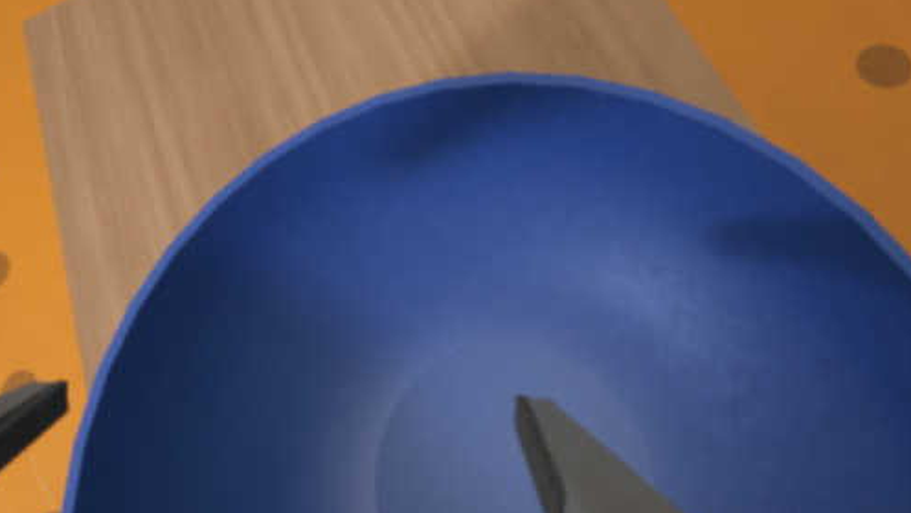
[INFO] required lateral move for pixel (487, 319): right
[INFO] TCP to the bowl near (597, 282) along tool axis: 6.4 centimetres
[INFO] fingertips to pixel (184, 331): 6.1 centimetres
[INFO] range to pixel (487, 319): 19.9 centimetres
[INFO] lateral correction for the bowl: right 7.7 centimetres
